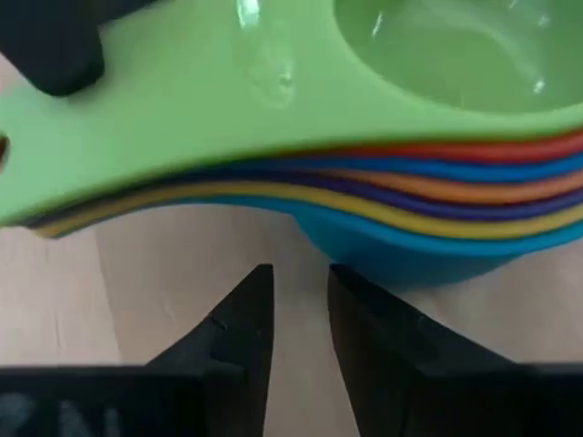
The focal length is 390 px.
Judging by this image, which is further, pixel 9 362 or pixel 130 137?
pixel 9 362

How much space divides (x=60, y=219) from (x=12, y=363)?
0.250 ft

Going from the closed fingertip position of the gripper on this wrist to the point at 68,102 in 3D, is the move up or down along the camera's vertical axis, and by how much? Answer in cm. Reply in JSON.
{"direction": "up", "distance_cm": 3.9}

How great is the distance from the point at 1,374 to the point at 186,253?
0.305ft

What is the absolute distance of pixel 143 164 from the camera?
6.0 cm

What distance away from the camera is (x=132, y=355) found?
0.370 feet

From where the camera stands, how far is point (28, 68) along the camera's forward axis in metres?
0.060

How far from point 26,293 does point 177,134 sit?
0.099 metres

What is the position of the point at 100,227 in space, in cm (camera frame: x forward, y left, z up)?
(13.0, 6.5, -0.3)

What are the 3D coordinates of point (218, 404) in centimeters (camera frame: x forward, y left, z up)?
(3.5, 0.7, -1.7)

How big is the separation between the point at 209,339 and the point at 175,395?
31mm

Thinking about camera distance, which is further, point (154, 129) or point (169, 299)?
point (169, 299)

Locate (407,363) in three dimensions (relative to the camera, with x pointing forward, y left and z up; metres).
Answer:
(0.063, -0.018, -0.023)

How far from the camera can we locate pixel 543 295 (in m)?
0.114

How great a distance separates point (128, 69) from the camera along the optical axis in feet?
0.212

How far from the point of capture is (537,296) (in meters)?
0.114

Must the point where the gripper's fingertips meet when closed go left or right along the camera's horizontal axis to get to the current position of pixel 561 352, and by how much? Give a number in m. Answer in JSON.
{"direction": "right", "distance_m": 0.067}

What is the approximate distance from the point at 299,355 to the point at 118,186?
71 millimetres

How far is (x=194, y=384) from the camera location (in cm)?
3.3

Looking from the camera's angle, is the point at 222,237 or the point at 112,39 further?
the point at 222,237

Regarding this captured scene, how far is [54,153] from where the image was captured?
0.065 metres

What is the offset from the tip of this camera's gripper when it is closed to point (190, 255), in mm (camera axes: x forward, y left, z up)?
(15, 37, 7)

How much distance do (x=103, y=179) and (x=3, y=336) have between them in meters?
0.091

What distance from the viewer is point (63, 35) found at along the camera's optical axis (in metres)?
0.059

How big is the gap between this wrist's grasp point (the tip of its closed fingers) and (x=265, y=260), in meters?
0.019
